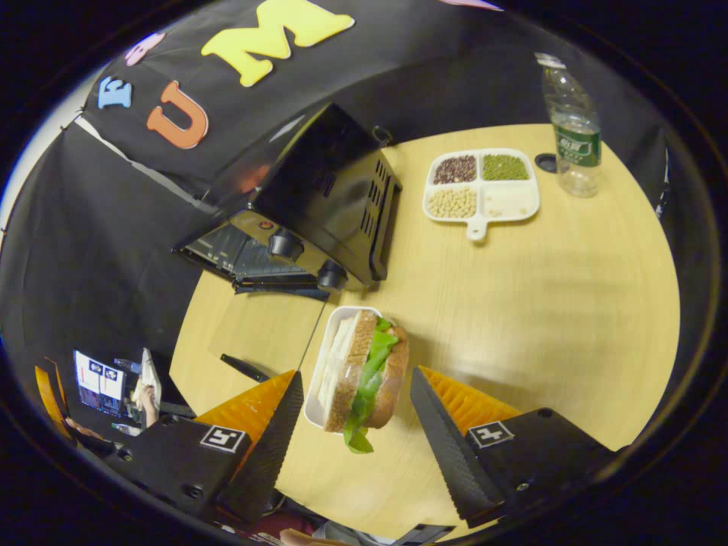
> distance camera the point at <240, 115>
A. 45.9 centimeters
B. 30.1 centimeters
A
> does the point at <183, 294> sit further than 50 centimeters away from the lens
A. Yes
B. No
A
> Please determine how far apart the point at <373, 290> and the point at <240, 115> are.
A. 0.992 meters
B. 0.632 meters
B
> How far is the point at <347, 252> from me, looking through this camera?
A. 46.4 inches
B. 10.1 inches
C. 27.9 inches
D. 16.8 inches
B
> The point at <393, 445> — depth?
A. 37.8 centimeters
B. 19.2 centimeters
B
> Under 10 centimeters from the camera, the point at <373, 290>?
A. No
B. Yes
A
